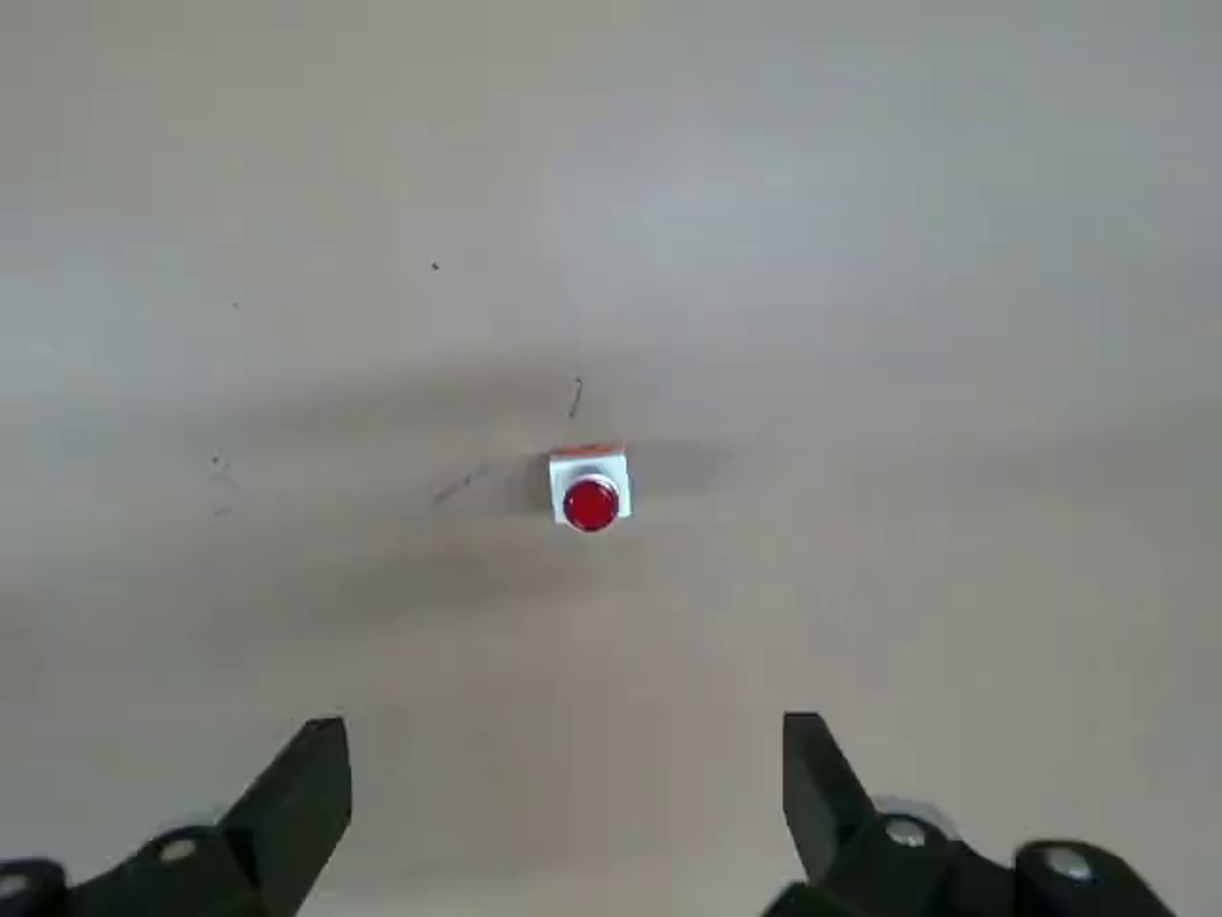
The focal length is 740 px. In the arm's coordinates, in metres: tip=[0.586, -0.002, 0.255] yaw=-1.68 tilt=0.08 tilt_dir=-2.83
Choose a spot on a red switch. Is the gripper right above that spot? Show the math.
Red switch: pixel (590, 501)
Going straight down, the gripper lands at: (582, 514)
Error right in the image ~ 0.005 m
Error up in the image ~ 0.005 m
Image right, in the arm's axes = (cos(yaw), sin(yaw)) = (cos(-1.68), sin(-1.68)) = (-0.109, -0.994)
Image up, in the arm's axes = (-sin(yaw), cos(yaw)) = (0.994, -0.109)
Move = error right * image right + error up * image up = 0.005 * (-0.109, -0.994) + 0.005 * (0.994, -0.109) = (0.004, -0.006) m
New position = tip + move = (0.586, -0.002) + (0.004, -0.006) = (0.590, -0.008) m
Length of the move = sqrt(0.004**2 + (-0.006)**2) = 0.007 m
Lined up (within 0.02 m)? 0.007 < 0.02, so yes
